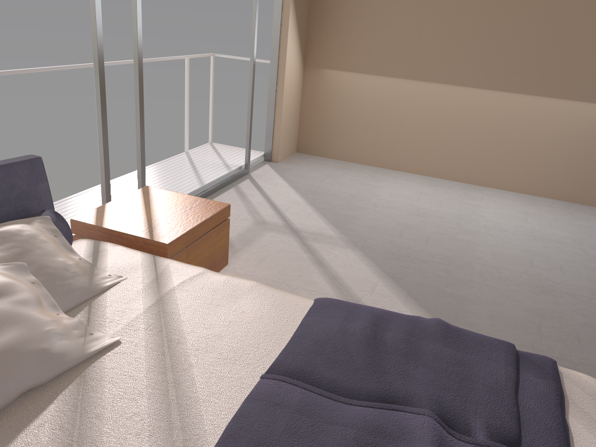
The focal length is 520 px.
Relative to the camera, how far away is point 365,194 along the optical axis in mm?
5070

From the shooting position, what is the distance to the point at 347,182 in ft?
17.7

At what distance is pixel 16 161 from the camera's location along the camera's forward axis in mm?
2110

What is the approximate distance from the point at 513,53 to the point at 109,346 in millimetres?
4929

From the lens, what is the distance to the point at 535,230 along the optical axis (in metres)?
4.58

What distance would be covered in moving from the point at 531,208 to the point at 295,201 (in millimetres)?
2374

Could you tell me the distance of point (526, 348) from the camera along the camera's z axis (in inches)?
112

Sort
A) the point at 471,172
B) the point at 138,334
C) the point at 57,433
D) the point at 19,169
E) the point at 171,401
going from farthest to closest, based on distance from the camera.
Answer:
the point at 471,172 > the point at 19,169 > the point at 138,334 > the point at 171,401 > the point at 57,433

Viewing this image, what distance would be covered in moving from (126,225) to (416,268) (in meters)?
2.05

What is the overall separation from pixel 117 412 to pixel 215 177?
3639 millimetres

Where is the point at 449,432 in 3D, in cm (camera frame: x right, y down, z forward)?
(41, 56, 138)

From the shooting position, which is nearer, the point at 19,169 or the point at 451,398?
the point at 451,398

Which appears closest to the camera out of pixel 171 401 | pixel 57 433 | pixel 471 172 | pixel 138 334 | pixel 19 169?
pixel 57 433

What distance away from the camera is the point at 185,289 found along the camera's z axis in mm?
2013

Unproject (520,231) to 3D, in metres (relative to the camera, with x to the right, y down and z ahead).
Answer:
(1.94, 0.07, 4.52)

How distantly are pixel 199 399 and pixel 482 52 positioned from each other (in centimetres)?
490

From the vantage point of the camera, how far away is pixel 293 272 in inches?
135

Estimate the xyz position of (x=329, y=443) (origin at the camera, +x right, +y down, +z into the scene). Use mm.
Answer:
(81, 560, 1315)

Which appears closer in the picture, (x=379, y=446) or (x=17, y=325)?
(x=379, y=446)

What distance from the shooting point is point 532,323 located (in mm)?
3107

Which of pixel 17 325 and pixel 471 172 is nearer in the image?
pixel 17 325

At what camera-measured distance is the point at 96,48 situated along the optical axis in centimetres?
297

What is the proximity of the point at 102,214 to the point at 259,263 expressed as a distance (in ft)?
3.89
